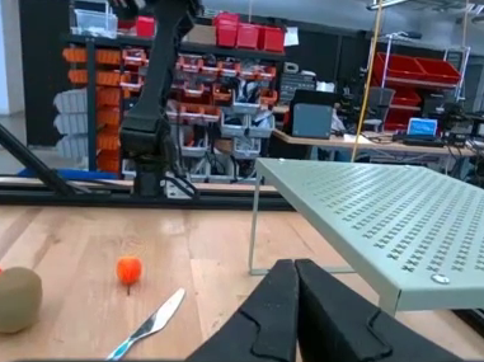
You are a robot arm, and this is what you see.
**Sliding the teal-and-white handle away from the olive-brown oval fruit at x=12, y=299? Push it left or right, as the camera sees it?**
Right.

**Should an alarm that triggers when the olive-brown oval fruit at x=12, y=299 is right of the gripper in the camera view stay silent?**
Yes.

